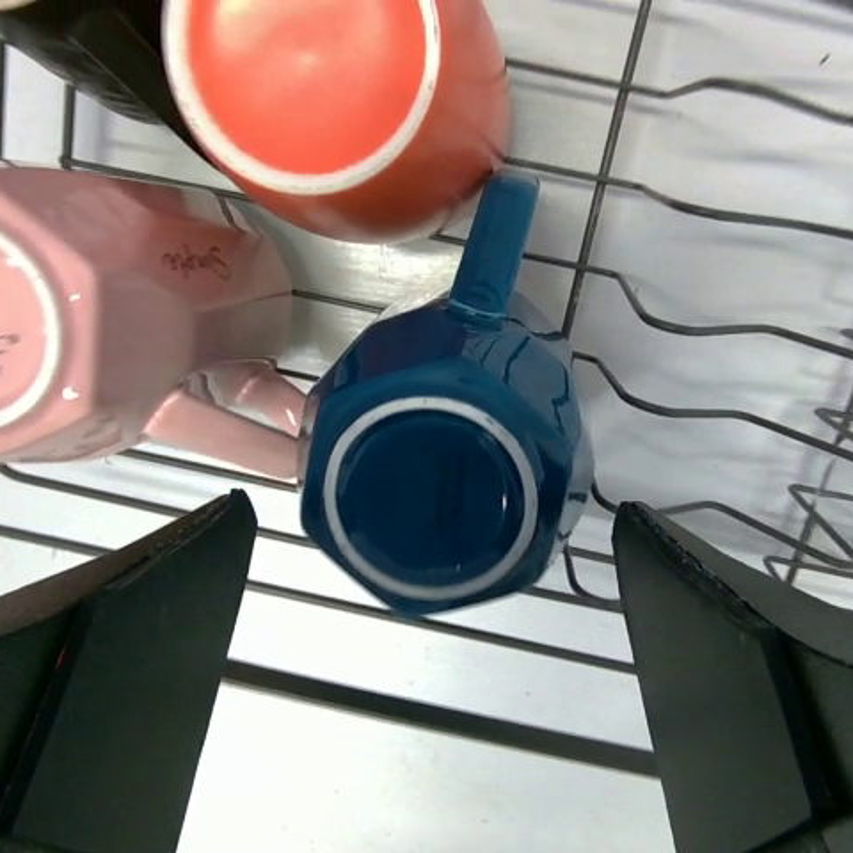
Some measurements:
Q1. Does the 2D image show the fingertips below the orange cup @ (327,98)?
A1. yes

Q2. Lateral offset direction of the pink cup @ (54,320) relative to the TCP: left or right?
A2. left

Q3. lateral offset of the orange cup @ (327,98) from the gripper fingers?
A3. 2 centimetres left

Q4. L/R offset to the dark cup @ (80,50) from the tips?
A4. 9 centimetres left

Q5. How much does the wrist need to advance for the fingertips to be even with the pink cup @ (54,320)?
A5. 3 centimetres

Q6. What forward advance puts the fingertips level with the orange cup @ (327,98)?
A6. 6 centimetres

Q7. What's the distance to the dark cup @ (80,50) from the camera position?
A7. 18 centimetres

